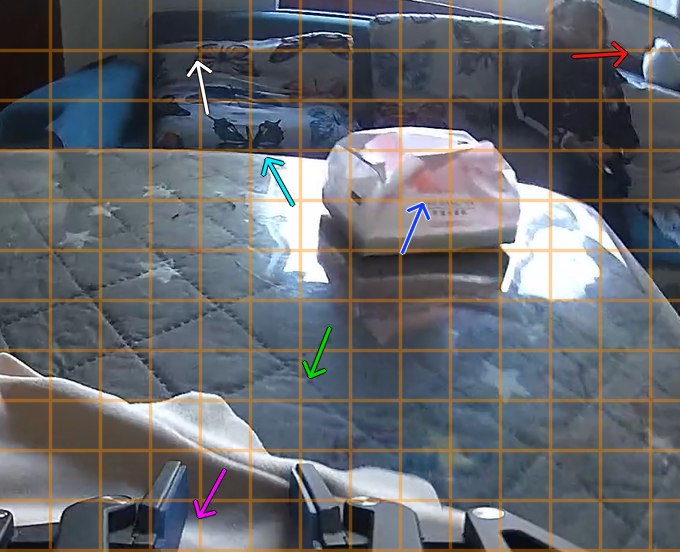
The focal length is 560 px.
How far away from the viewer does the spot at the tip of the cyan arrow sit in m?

0.49

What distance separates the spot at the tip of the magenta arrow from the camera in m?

0.14

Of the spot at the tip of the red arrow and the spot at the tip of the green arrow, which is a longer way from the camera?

spot at the tip of the red arrow

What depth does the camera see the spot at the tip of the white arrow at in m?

1.62

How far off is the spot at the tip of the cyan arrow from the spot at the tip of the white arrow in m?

1.31

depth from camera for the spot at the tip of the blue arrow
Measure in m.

0.35

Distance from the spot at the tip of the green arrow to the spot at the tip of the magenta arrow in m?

0.11

